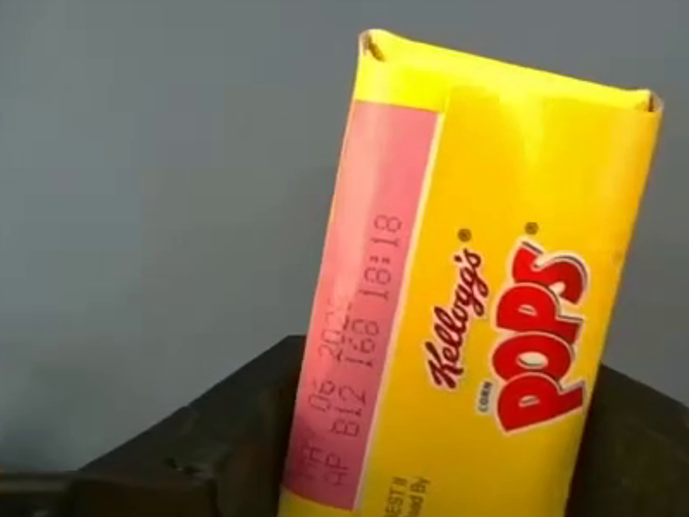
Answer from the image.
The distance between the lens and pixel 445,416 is 68 mm.
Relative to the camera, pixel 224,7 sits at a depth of 195 mm.
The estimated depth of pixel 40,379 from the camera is 211 mm.
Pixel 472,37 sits 195 mm from the camera.
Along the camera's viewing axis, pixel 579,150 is 65 mm out.
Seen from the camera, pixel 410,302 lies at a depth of 67 mm.
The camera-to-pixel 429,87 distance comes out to 66 mm.
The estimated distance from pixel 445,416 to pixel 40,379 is 192 mm.
